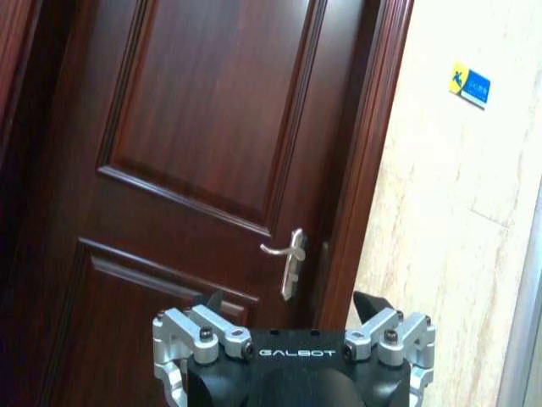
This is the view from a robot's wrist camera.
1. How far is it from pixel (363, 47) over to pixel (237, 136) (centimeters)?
38.7cm
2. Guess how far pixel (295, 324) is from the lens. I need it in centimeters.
72.6cm
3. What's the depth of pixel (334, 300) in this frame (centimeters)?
64.5cm
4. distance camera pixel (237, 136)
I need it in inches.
28.5in
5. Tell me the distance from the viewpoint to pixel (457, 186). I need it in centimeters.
73.5cm
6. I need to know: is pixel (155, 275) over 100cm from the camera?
No
